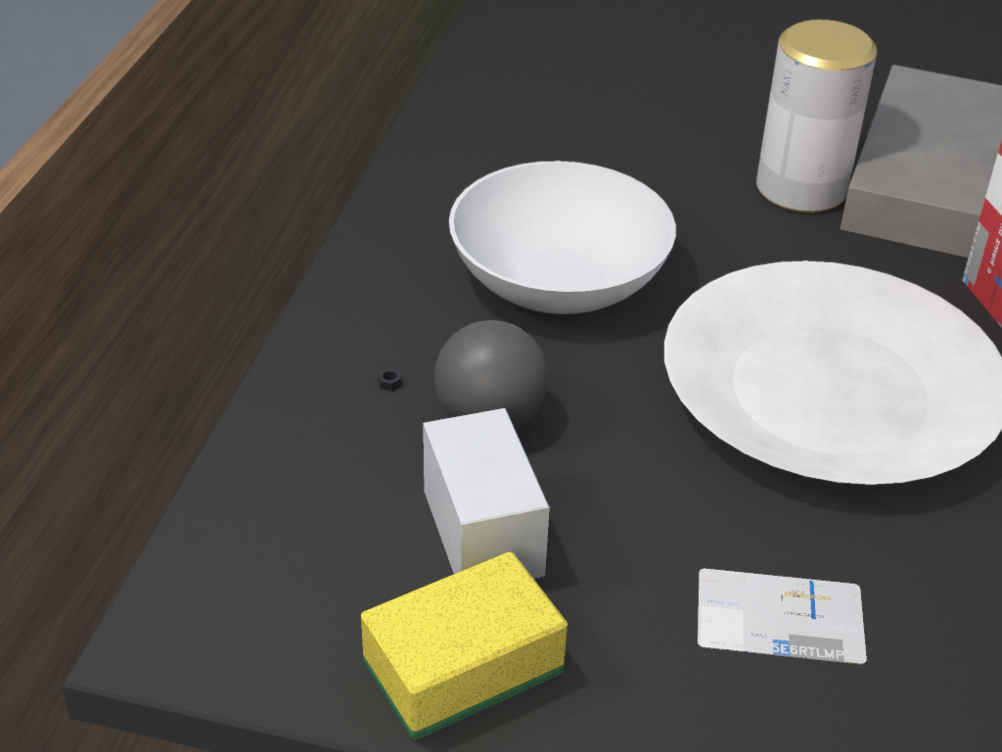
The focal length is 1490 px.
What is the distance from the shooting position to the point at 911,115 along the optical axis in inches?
43.39

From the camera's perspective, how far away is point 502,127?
1.145 m

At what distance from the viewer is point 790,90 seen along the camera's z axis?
1010 mm

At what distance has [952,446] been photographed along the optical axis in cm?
85.9

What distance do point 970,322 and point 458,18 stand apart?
21.72 inches

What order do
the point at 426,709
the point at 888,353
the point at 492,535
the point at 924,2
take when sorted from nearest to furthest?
the point at 426,709 < the point at 492,535 < the point at 888,353 < the point at 924,2

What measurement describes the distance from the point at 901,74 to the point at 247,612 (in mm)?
679

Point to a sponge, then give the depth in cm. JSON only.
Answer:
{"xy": [463, 644], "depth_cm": 71.2}

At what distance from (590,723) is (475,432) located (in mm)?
169

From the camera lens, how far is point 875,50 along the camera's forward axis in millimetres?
1004

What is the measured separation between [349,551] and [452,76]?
52.1 centimetres

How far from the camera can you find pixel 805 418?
893 mm

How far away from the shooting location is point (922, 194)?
1.022 metres

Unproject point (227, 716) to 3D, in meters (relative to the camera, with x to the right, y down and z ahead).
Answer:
(-0.133, 0.166, 0.725)

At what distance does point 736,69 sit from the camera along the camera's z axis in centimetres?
122.3

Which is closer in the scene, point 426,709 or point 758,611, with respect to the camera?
point 426,709

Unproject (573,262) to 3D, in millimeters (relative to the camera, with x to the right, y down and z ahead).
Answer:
(49, -77, 1007)

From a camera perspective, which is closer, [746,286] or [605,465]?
[605,465]

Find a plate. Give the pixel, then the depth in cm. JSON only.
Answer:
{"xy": [836, 372], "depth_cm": 92.6}
